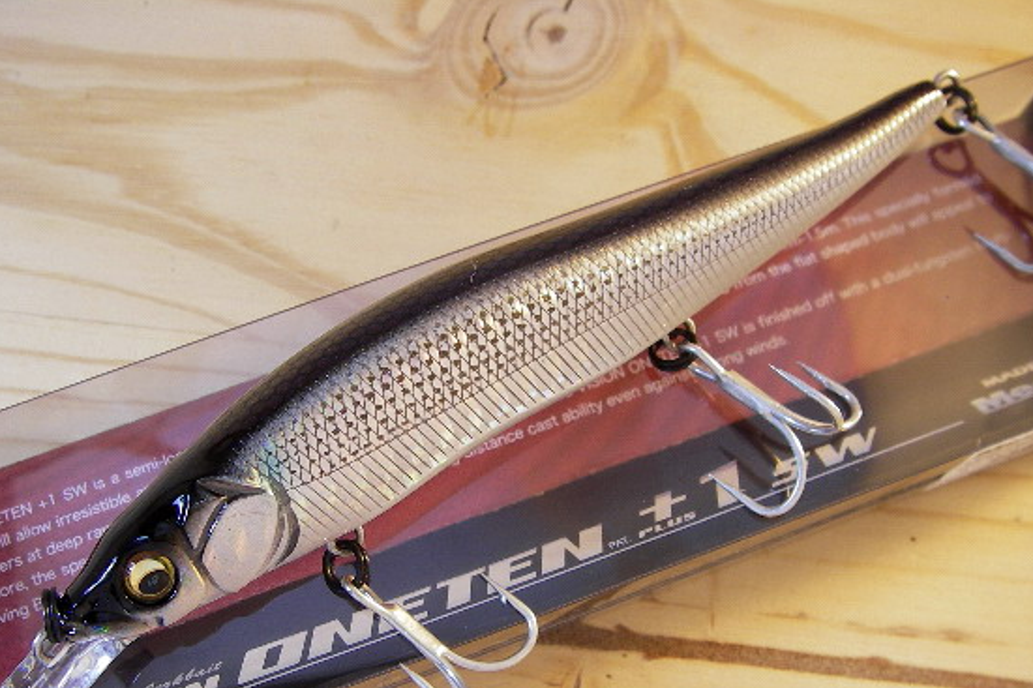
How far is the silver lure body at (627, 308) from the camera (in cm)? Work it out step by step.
Edge pixels: (284, 494), (935, 91)
True span ≈ 8.1 cm
Apparent span = √((935 - 284)² + (494 - 91)²) = 766 px
Focal length ≈ 1530 px
Distance = focal length · true span / apparent span = 1530 · 8.1 / 766 = 16.2 cm
